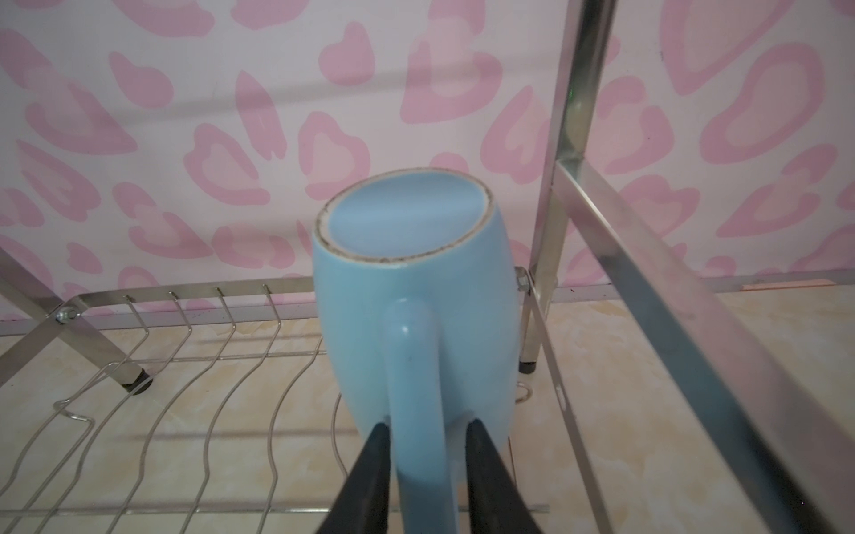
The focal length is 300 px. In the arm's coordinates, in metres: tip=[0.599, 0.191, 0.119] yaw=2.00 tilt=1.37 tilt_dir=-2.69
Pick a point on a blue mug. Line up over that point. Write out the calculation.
Blue mug: at (414, 264)
Where the gripper would land: (421, 439)
Error right in the image ≈ 0.004 m
Error up in the image ≈ 0.016 m
Image right, in the arm's axes = (cos(yaw), sin(yaw)) = (cos(2.00), sin(2.00)) = (-0.416, 0.909)
Image up, in the arm's axes = (-sin(yaw), cos(yaw)) = (-0.909, -0.416)
Move = error right · image right + error up · image up = 0.004 · (-0.416, 0.909) + 0.016 · (-0.909, -0.416) = (-0.016, -0.003) m
New position = tip + move = (0.599, 0.191) + (-0.016, -0.003) = (0.583, 0.188) m
Length of the move = √((-0.016)² + (-0.003)²) = 0.016 m
Lined up already (within 0.02 m)? 0.016 < 0.02, so yes
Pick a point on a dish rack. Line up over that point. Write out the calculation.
Dish rack: at (755, 412)
Where the gripper would land: (421, 439)
Error right in the image ≈ 0.061 m
Error up in the image ≈ -0.018 m (measured parallel to the ground, though from here the point appears above the landing spot)
Image right, in the arm's axes = (cos(yaw), sin(yaw)) = (cos(2.00), sin(2.00)) = (-0.416, 0.909)
Image up, in the arm's axes = (-sin(yaw), cos(yaw)) = (-0.909, -0.416)
Move = error right · image right + error up · image up = 0.061 · (-0.416, 0.909) + (-0.018) · (-0.909, -0.416) = (-0.009, 0.063) m
New position = tip + move = (0.599, 0.191) + (-0.009, 0.063) = (0.590, 0.254) m
Length of the move = √((-0.009)² + 0.063²) = 0.064 m
Lined up already (within 0.02 m)? 0.064 ≥ 0.02, so no
